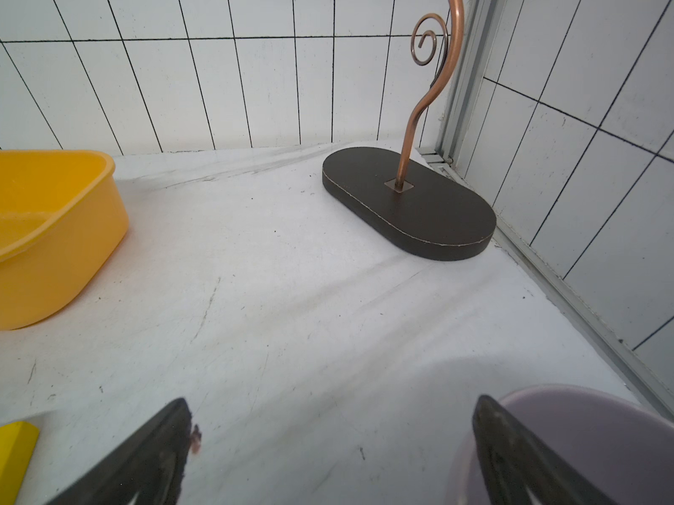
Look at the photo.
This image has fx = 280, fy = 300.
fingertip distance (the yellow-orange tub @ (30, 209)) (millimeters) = 384
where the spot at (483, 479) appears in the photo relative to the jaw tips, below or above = below
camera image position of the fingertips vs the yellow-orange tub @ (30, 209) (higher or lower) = lower
